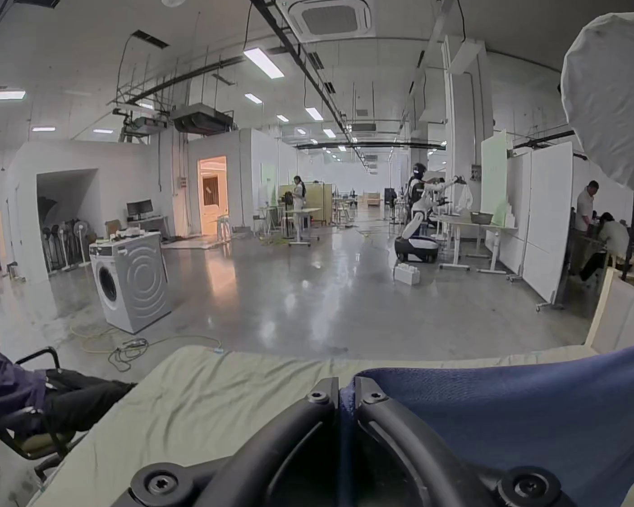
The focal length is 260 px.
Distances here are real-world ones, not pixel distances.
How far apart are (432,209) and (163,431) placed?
4092mm

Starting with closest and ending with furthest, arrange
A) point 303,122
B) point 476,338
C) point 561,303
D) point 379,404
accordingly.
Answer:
1. point 379,404
2. point 476,338
3. point 561,303
4. point 303,122

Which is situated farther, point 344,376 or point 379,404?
point 344,376

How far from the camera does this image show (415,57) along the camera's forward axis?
16.004 feet

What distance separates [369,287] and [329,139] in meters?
5.749

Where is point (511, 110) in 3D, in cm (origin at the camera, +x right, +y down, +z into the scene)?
(517.3, -411.6, 499.1)

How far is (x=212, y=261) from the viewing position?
453.3cm

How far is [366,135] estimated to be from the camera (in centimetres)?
712.9

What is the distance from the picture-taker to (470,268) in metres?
3.421

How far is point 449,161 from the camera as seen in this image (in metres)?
5.157

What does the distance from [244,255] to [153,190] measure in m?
4.308

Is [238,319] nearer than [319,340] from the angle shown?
No

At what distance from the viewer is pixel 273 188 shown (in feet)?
24.614

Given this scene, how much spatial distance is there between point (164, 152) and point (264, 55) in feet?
15.369

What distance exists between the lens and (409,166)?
21.481ft

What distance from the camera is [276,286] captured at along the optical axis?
3188mm

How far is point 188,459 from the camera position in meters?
0.491

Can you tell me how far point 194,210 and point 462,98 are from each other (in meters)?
7.589

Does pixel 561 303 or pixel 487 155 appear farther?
pixel 487 155

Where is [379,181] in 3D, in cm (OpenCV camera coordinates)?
(171.2, -204.1, 687.9)

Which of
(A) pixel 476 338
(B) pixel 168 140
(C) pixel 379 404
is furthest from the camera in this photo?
(B) pixel 168 140

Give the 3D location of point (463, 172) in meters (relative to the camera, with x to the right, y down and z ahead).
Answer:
(3.186, -1.845, 4.887)

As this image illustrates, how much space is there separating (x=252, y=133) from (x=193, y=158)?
2.014 m
